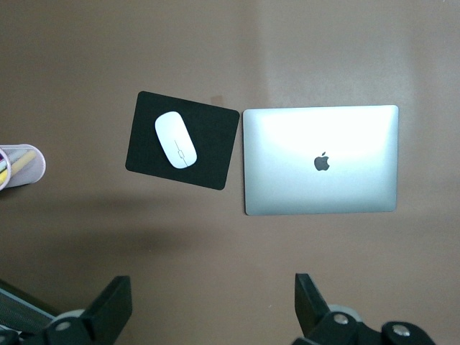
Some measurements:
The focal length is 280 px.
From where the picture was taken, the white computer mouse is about 535 millimetres away.
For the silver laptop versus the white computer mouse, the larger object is the silver laptop.
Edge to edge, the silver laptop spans 209 millimetres.
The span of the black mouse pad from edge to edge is 204 millimetres.
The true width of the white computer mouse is 57 millimetres.
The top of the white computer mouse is 22 millimetres above the work surface.
